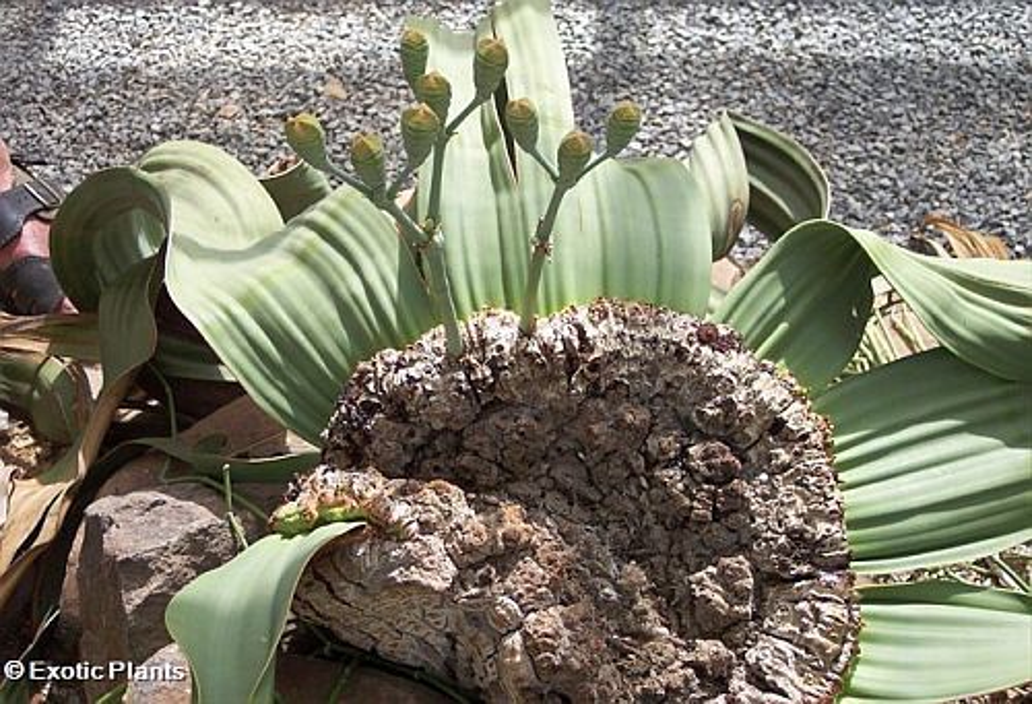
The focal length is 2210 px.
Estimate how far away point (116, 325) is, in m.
1.289
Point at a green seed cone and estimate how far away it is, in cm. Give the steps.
Location: (420, 133)
Endpoints: (415, 166), (422, 104)
Size in pixels = √((422 - 415)² + (166 - 104)²) = 62 px
Real size ≈ 3.0 cm
Distance from the camera = focal length · real size / size in pixels = 2210 · 3.0 / 62 = 106.9 cm
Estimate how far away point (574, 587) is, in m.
1.123
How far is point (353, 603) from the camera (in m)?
1.117
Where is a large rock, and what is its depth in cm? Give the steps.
Location: (141, 568)
Endpoints: (87, 694), (188, 488)
Size in pixels = √((188 - 87)² + (694 - 488)²) = 229 px
Real size ≈ 12.6 cm
Distance from the camera = focal length · real size / size in pixels = 2210 · 12.6 / 229 = 121.6 cm
